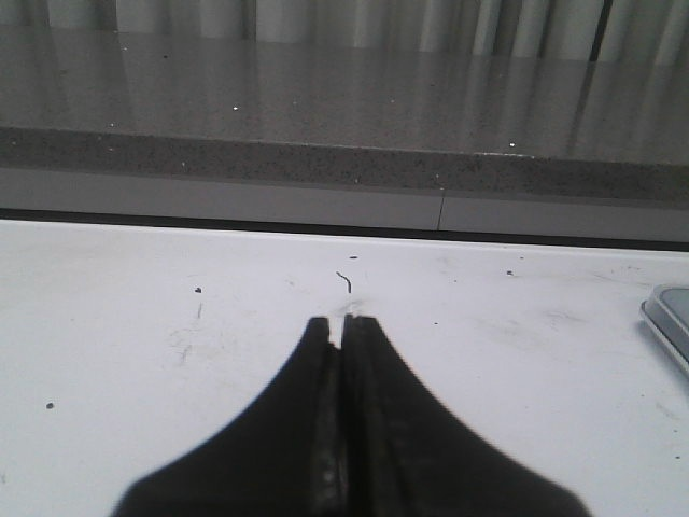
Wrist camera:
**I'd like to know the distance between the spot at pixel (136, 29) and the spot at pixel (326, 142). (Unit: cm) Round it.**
77

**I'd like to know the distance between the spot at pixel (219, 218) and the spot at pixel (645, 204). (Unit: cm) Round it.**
43

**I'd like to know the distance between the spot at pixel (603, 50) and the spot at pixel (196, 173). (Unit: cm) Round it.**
92

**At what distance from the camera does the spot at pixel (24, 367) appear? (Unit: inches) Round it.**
14

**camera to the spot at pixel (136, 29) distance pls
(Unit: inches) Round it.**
42

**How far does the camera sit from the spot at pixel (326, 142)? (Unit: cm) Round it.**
51

